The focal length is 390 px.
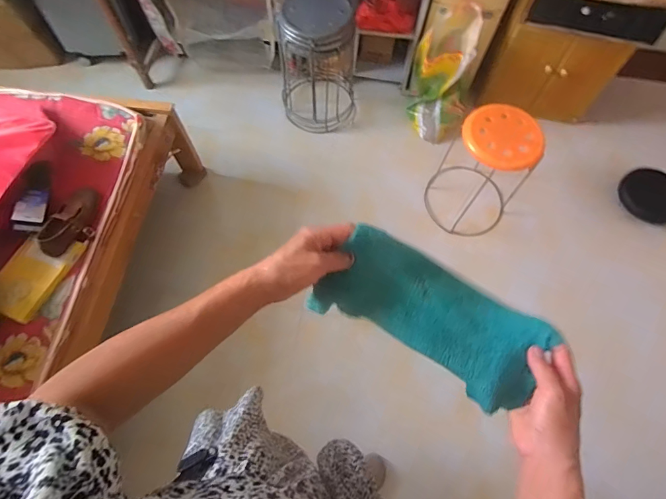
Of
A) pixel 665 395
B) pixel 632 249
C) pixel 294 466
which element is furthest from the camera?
pixel 632 249

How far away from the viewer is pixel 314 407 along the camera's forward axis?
1505 millimetres

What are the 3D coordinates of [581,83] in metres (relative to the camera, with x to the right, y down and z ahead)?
(1.022, -0.684, 1.589)

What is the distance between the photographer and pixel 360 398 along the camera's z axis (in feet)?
4.86

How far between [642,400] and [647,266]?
1.870 ft

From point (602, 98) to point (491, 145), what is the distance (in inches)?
35.76

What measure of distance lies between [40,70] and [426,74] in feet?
6.02

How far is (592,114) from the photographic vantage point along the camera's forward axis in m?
1.84

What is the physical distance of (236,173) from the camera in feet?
5.61

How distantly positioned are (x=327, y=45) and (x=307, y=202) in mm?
645

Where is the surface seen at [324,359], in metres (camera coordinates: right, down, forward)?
(-0.035, 0.432, 1.515)

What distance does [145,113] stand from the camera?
1.32 metres

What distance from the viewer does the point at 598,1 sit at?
130.2 centimetres

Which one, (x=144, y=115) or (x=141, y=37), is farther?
(x=141, y=37)

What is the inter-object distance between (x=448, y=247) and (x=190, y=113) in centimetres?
122.9

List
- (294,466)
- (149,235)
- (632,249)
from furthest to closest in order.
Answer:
1. (632,249)
2. (149,235)
3. (294,466)

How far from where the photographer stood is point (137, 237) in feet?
3.98

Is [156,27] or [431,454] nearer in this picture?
[431,454]

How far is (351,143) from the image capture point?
1.78 meters

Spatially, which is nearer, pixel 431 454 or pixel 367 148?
pixel 431 454

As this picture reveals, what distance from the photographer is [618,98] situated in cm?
174.8

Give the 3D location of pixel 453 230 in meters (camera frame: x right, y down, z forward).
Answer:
(0.503, -0.081, 1.608)

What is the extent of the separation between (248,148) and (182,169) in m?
0.32
